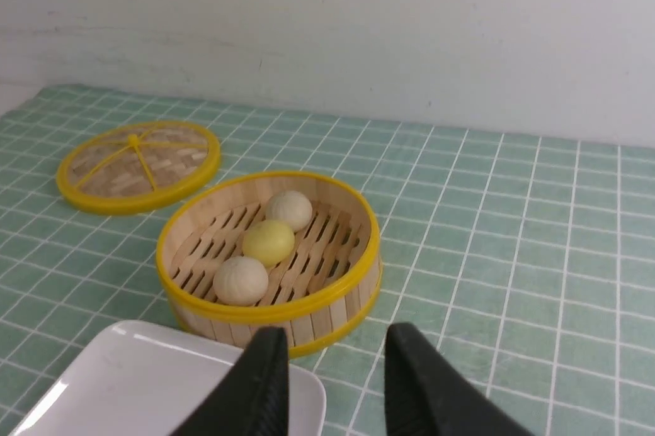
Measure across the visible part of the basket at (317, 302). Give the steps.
Physical size ~ 22.4 cm
Edges: (157, 244), (380, 276)
Apparent size = sqrt((380 - 157)**2 + (276 - 244)**2) = 225 px
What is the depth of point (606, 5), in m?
0.646
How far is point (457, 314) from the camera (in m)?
0.539
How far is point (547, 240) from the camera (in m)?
0.609
